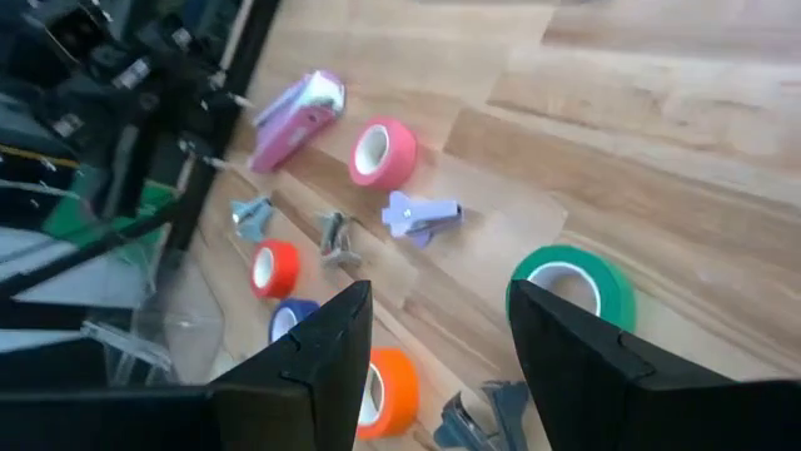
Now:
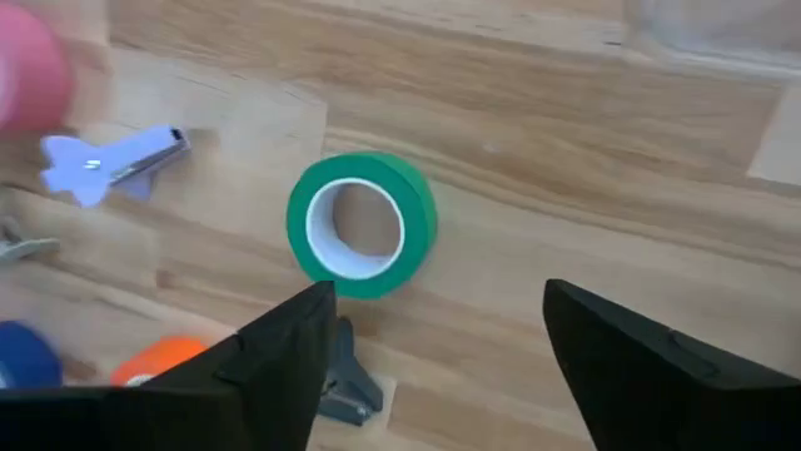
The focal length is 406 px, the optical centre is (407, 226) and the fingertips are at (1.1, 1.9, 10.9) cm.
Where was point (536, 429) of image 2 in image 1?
out of view
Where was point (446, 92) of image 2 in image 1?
[672, 222]
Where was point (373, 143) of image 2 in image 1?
[596, 249]
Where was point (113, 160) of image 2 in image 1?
[419, 214]
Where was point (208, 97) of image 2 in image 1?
[487, 192]
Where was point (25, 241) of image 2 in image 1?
[349, 251]
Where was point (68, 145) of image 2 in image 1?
[400, 198]
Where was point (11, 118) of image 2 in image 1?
[378, 179]
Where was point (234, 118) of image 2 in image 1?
[499, 209]
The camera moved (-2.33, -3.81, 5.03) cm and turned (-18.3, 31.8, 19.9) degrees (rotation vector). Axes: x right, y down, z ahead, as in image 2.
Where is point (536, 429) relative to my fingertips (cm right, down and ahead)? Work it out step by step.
In image 1: out of view, so can't triangulate
Depth: about 19.8 cm
Right of the camera = (x - centre x) * depth / focal length = (536 - 407) * 19.8 / 406 = 6.3 cm
Down from the camera = (y - centre y) * depth / focal length = (429 - 226) * 19.8 / 406 = 9.9 cm
Offset = (right, down, depth) - fingertips = (6.3, 9.9, 19.8) - (1.1, 1.9, 10.9) = (5.2, 8.0, 8.9) cm
Would closing now pinch that exact spot? no
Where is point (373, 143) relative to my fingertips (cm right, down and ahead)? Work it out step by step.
In image 1: (596, 249)
Lens distortion: small
Corrected for the turn = (596, 249) rotated by (18.3, -31.8, -19.9) degrees = (338, 94)
Parallax in y = 94 - 143 = -49 px
Pixels from centre = 94 - 226 = -132 px
Depth = (focal length * move down - pixels from centre * move ahead) / parallax = (406 * (-3.81) - (-132) * 5.03) / (-49) = (-1546.86 - (-663.96)) / (-49) = -882.9 / (-49) = 18.0 cm
Right of the camera = (x - centre x) * depth / focal length = (373 - 407) * 18.0 / 406 = -1.5 cm
Down from the camera = (y - centre y) * depth / focal length = (143 - 226) * 18.0 / 406 = -3.7 cm
Offset = (right, down, depth) - fingertips = (-1.5, -3.7, 18.0) - (1.1, 1.9, 10.9) = (-2.6, -5.6, 7.1) cm
Would closing now pinch that exact spot? no
